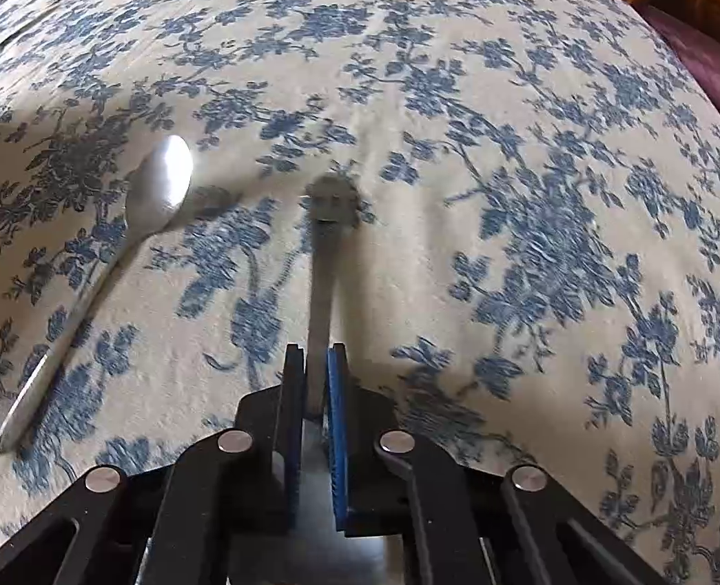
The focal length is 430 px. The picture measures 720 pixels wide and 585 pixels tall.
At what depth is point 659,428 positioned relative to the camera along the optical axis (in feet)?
0.41

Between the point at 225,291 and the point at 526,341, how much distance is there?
10.8cm

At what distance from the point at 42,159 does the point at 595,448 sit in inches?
11.24

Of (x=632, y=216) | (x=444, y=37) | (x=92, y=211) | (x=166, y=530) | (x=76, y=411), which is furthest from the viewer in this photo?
(x=444, y=37)

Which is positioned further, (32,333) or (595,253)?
(595,253)

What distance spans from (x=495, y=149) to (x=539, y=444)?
13.7 centimetres

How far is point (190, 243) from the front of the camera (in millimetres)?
153

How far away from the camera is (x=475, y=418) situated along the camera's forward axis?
12.8 centimetres

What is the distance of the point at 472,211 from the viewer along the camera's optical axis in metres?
0.17

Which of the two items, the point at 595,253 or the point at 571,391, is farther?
the point at 595,253

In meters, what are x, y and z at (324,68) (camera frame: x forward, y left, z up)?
(0.219, 0.018, 0.128)

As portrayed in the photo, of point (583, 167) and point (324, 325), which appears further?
point (583, 167)

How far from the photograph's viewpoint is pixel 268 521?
0.227ft

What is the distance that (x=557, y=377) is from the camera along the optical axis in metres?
0.14

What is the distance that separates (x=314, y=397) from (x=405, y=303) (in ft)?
0.15

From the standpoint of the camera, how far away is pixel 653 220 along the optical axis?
0.18 m

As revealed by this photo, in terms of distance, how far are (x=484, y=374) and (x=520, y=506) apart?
70mm

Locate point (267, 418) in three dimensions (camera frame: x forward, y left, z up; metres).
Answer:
(0.092, 0.020, -0.029)

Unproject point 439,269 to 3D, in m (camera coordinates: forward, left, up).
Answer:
(0.155, -0.029, 0.008)

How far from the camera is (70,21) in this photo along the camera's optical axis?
0.891ft

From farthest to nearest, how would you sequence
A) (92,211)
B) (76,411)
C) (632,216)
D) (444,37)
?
(444,37) > (632,216) > (92,211) > (76,411)

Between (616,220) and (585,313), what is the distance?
6.1 centimetres

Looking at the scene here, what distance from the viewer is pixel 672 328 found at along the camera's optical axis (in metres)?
0.15
